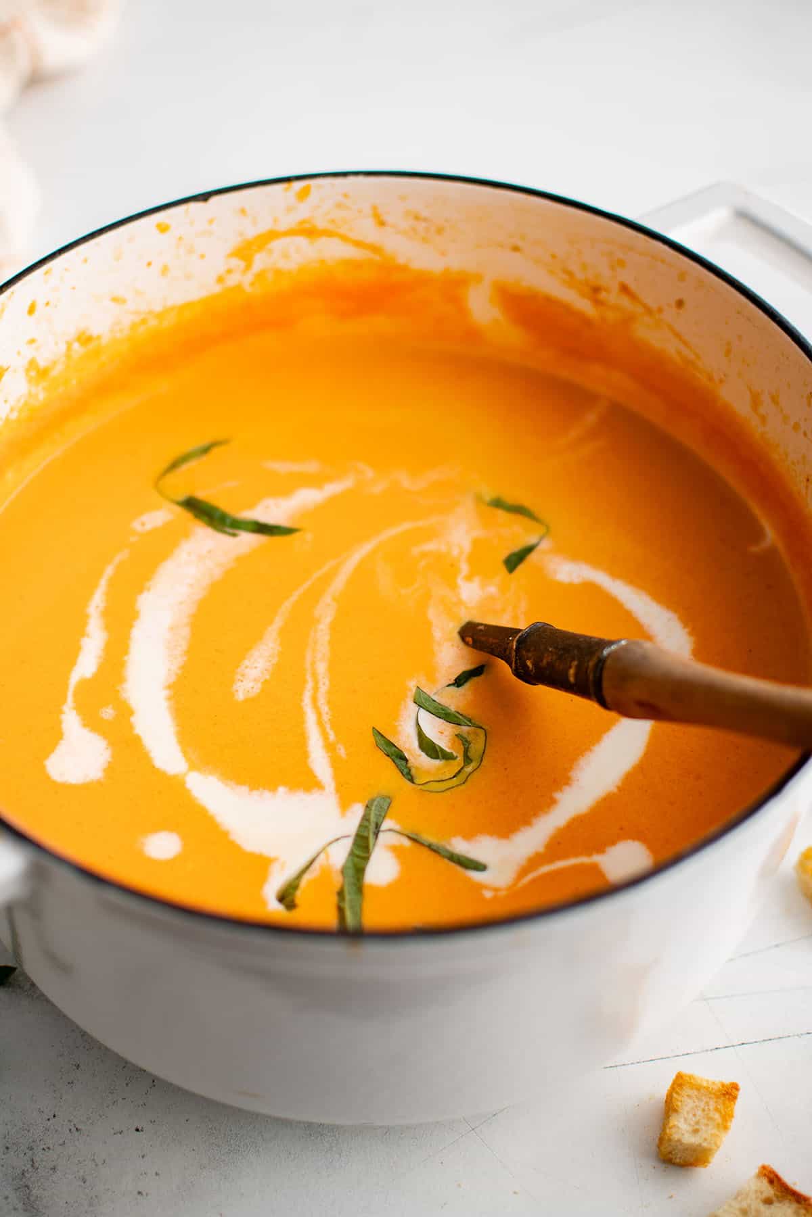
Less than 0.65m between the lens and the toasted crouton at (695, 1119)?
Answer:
Yep
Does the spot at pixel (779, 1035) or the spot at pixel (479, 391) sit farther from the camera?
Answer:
The spot at pixel (479, 391)
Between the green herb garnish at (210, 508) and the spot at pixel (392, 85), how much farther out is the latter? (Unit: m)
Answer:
Around 0.169m
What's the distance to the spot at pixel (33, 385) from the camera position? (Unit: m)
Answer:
Around 0.578m
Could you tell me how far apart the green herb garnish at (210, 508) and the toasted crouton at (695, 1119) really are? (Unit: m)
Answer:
Around 0.239m
